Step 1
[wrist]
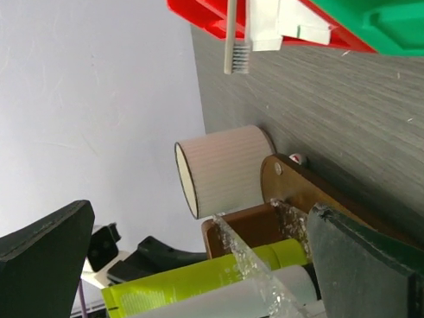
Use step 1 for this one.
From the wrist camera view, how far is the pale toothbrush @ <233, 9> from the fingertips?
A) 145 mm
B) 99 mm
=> A)
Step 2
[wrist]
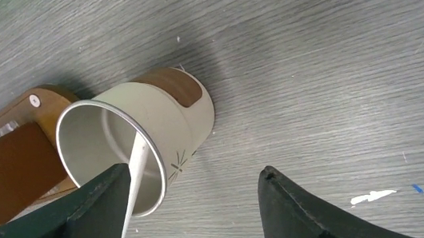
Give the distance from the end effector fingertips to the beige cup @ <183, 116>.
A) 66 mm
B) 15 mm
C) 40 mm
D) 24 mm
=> A)
